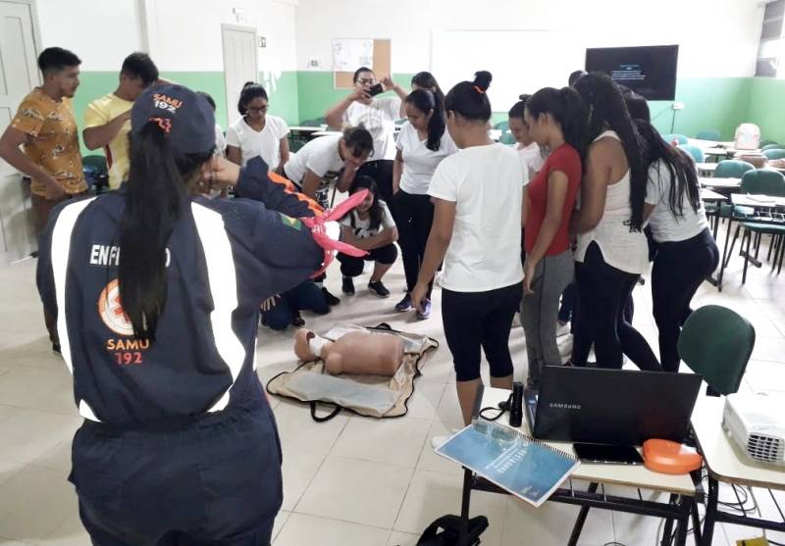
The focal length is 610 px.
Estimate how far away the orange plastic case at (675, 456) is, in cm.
152.3
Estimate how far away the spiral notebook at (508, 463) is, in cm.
154.7
